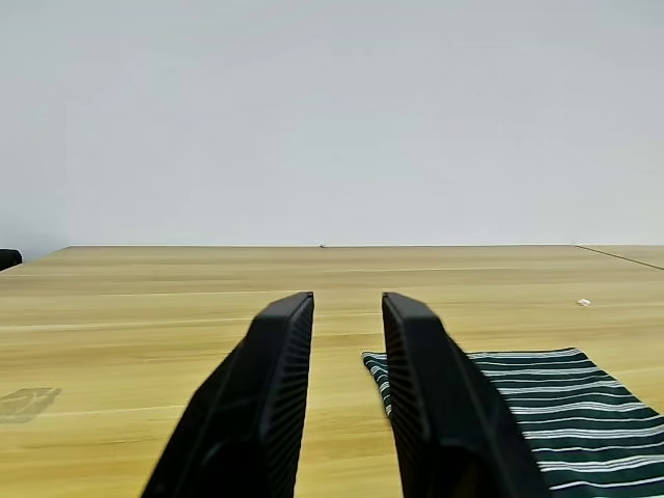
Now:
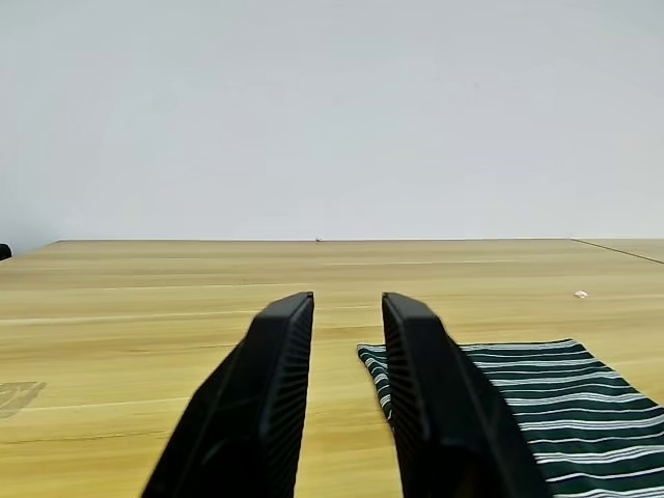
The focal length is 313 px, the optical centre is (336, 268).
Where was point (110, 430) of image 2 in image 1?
[124, 435]
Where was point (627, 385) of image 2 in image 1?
[628, 394]
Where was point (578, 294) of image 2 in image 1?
[581, 302]
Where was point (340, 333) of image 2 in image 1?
[345, 340]
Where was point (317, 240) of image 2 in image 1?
[321, 246]
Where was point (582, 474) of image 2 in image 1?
[583, 482]
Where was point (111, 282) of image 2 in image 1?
[121, 289]
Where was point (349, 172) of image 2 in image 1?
[353, 180]
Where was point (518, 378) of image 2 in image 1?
[521, 386]
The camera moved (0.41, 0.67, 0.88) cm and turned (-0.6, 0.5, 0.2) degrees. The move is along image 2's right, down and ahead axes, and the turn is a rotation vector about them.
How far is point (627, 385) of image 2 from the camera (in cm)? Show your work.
Same point in image 1: (628, 394)
Lens distortion: small
Corrected for the turn = (628, 394) rotated by (0.6, -0.5, -0.2) degrees = (622, 388)
Parallax in x = 622 − 627 = -5 px, too small to triangulate
Depth by eye ≈ 30.9 cm
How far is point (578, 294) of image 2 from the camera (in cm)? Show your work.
Same point in image 1: (581, 302)
Lens distortion: small
Corrected for the turn = (581, 302) rotated by (0.6, -0.5, -0.2) degrees = (576, 298)
Parallax in y = 298 − 294 = 4 px, too small to triangulate
Depth by eye ≈ 53.6 cm
